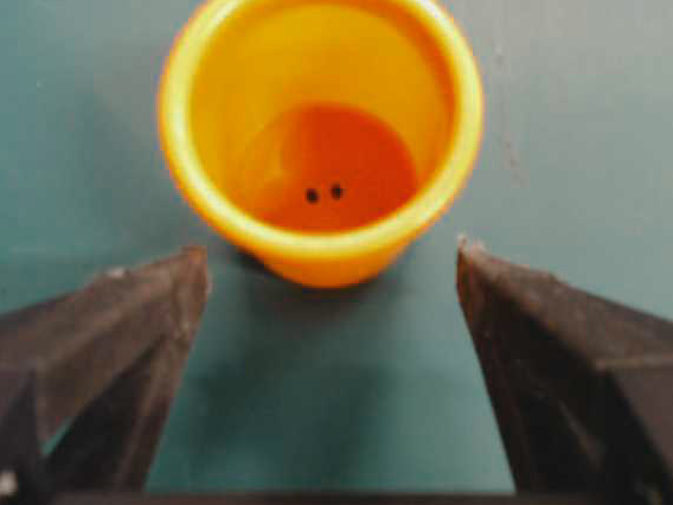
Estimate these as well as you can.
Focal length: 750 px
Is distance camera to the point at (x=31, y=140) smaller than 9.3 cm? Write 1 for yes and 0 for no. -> 0
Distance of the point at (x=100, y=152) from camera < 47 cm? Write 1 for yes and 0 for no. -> 1
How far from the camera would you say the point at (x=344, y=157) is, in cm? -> 18.1
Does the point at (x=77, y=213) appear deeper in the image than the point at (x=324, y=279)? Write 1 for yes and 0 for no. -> 1
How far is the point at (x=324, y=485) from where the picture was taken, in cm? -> 16.7
